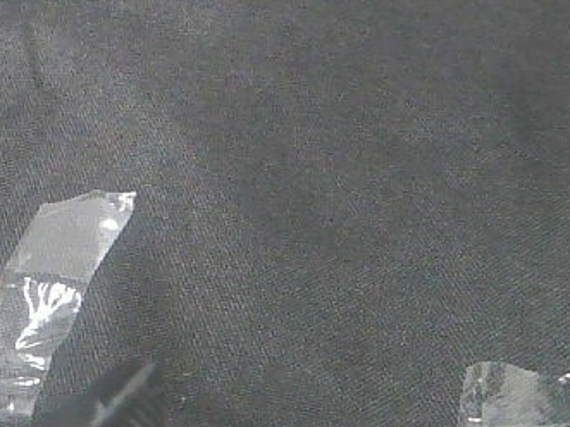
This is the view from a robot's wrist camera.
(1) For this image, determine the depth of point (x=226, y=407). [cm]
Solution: 34.7cm
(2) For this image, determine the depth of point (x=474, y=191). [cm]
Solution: 38.3cm
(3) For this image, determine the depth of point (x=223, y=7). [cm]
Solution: 46.9cm
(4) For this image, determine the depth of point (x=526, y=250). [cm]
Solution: 36.3cm
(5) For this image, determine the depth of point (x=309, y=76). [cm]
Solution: 43.4cm
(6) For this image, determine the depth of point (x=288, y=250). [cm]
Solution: 38.1cm
